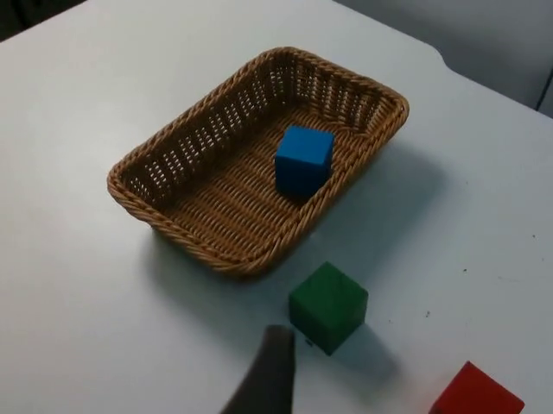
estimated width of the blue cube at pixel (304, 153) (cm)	5.7
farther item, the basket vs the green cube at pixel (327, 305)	basket
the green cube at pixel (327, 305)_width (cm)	6.6
